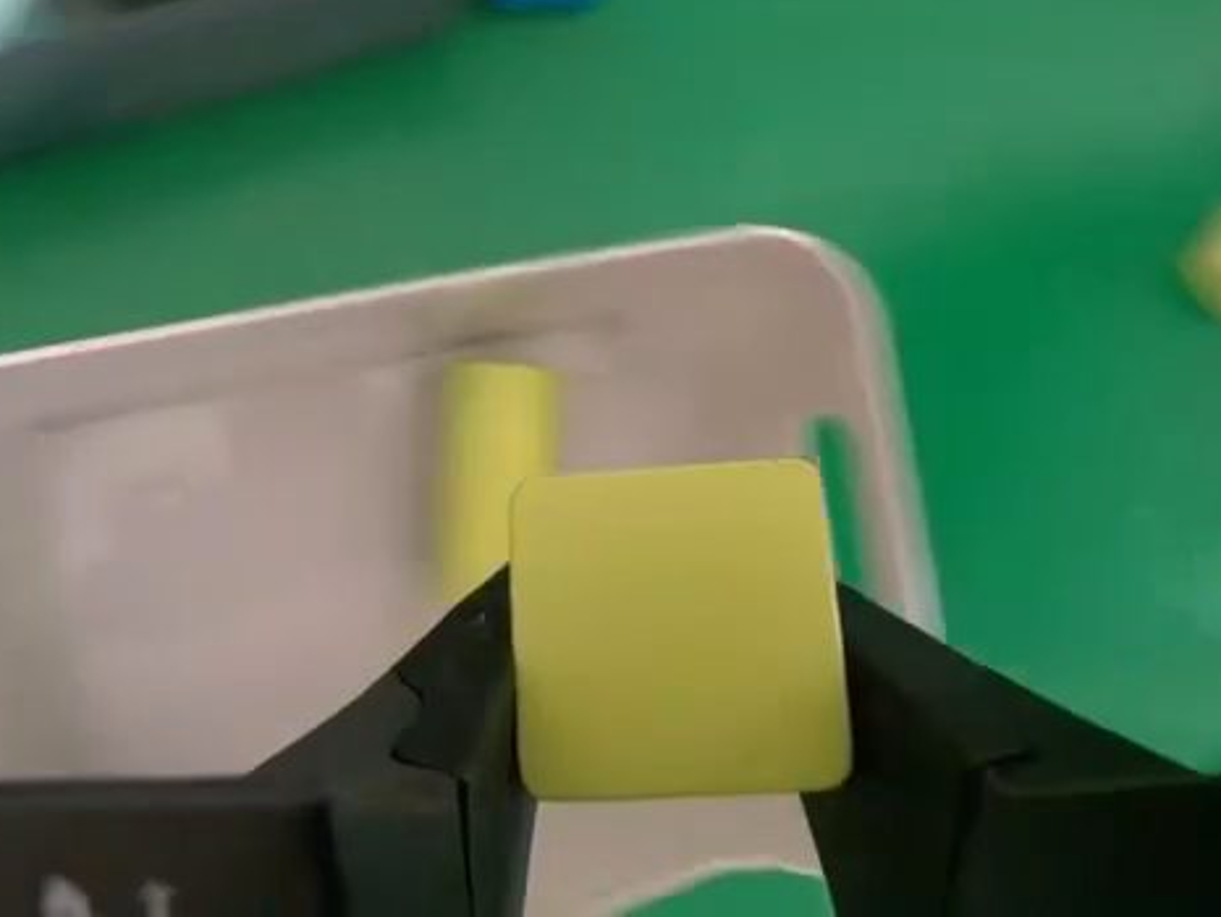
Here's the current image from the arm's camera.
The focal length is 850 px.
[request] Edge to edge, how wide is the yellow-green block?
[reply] 3.0 centimeters
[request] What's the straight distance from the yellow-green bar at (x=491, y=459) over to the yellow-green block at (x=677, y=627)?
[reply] 13.1 centimeters
